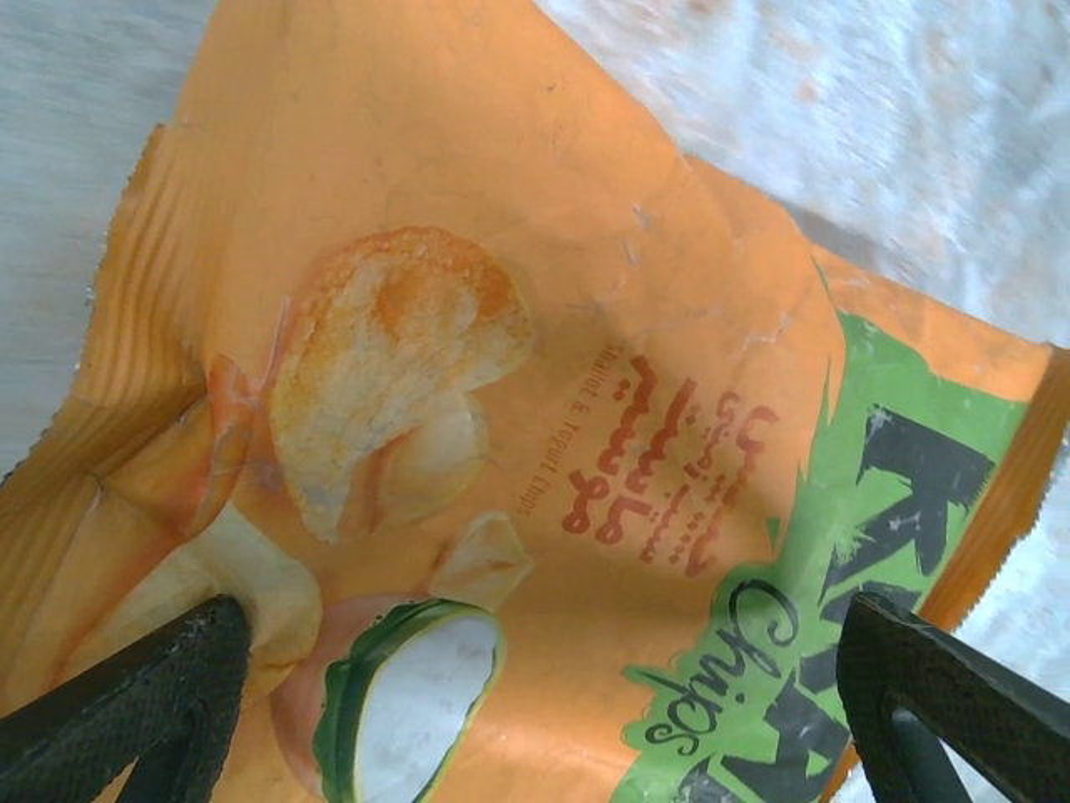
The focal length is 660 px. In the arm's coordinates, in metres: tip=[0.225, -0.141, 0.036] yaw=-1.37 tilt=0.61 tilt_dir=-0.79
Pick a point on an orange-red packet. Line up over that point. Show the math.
Orange-red packet: pixel (544, 452)
Going straight down, the gripper lands at: (538, 627)
Error right in the image ≈ 0.000 m
Error up in the image ≈ 0.026 m
Image right, in the arm's axes = (cos(yaw), sin(yaw)) = (cos(-1.37), sin(-1.37)) = (0.199, -0.980)
Image up, in the arm's axes = (-sin(yaw), cos(yaw)) = (0.980, 0.199)
Move = error right × image right + error up × image up = 0.000 × (0.199, -0.980) + 0.026 × (0.980, 0.199) = (0.025, 0.005) m
New position = tip + move = (0.225, -0.141) + (0.025, 0.005) = (0.250, -0.136) m
Distance to move = √(0.025² + 0.005²) = 0.025 m
Lined up already (within 0.02 m)? 0.025 ≥ 0.02, so no
